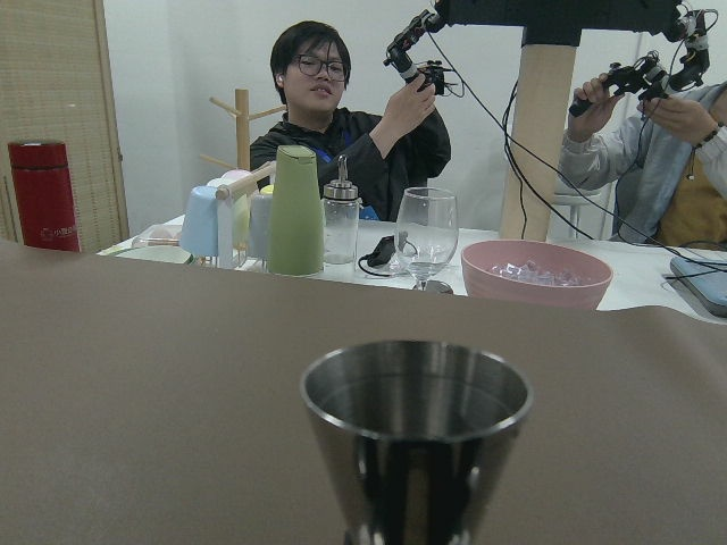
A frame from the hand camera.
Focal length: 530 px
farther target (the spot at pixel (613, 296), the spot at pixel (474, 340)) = the spot at pixel (613, 296)
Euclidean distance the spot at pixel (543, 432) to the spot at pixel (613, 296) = 23.3 inches
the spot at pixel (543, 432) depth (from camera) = 13.7 inches
